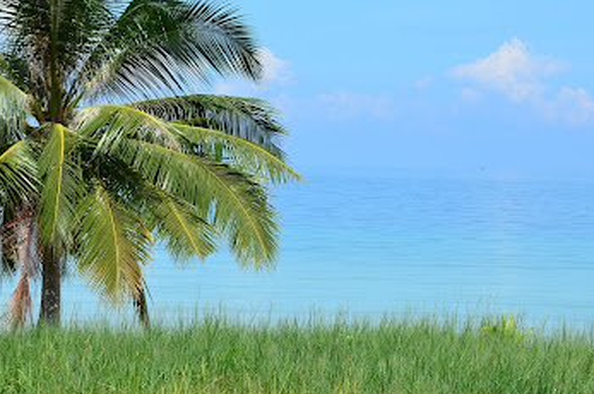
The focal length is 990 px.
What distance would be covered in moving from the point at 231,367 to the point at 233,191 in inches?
185

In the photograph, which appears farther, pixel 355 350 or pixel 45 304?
pixel 45 304

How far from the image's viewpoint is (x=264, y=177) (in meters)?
12.7

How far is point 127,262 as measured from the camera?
38.4 feet

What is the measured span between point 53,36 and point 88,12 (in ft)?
1.83

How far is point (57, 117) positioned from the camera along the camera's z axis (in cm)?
1353

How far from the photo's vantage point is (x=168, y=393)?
22.2 feet

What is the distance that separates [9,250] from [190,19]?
409cm

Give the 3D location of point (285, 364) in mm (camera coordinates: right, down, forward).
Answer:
(-95, 1311, 7878)

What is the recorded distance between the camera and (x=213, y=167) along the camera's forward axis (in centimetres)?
1240

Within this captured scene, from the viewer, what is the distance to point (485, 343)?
1017cm

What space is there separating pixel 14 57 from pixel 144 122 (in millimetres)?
2881

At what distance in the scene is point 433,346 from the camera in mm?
9617

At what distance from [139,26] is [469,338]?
241 inches

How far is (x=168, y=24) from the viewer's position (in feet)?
43.1

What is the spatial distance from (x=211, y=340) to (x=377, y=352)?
1.59 meters

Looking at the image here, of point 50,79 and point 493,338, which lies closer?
point 493,338

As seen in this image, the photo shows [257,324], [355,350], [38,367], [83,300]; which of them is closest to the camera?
[38,367]

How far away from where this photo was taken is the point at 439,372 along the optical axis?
26.3 feet

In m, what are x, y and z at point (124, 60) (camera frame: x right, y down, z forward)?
(-2.38, -1.87, 13.50)

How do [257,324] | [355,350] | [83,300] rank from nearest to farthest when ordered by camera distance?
[355,350], [257,324], [83,300]

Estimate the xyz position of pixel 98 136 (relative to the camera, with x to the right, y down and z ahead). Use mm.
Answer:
(-2606, -799, 12954)

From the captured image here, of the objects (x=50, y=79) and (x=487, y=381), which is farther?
(x=50, y=79)
